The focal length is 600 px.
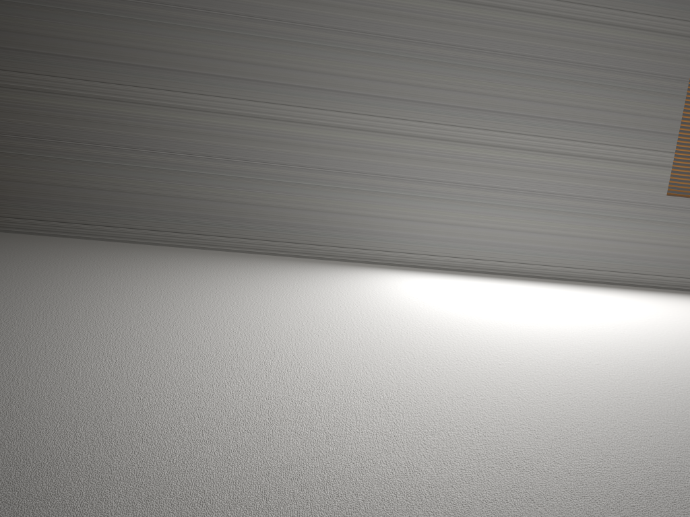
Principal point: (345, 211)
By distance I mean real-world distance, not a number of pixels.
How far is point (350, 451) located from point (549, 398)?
2.89 feet

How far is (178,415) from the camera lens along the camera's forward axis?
1733mm

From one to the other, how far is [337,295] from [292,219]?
2.78ft

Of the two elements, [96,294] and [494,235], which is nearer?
[96,294]

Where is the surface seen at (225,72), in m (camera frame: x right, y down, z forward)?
(-0.73, -0.84, 3.63)

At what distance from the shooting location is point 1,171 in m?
3.55

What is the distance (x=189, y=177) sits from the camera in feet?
12.1

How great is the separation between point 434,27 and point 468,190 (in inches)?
41.9

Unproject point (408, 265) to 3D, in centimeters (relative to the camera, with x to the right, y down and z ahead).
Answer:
(42, 37, 397)

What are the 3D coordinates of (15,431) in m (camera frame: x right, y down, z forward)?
(-0.86, 0.57, 1.55)

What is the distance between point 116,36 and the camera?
3.51 meters

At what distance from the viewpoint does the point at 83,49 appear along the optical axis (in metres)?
3.50

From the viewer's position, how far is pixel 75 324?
231cm

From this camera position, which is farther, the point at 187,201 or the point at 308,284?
the point at 187,201

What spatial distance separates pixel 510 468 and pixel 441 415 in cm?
31

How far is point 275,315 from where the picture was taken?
106 inches

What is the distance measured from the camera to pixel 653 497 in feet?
5.25

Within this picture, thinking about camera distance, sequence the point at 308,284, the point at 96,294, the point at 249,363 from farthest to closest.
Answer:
the point at 308,284 → the point at 96,294 → the point at 249,363

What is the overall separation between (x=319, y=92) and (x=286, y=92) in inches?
7.9

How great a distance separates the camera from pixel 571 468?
170 cm

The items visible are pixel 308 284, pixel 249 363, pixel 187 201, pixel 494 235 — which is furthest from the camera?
pixel 494 235

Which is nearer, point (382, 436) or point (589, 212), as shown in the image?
point (382, 436)

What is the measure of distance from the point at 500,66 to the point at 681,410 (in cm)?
236
